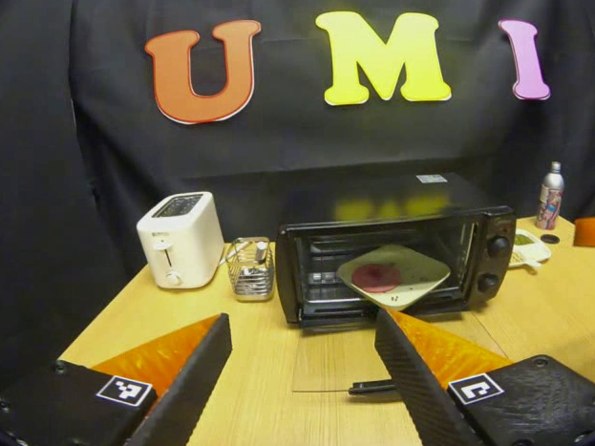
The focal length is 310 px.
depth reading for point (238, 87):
65 cm
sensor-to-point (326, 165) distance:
71 cm
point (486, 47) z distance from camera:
58 cm
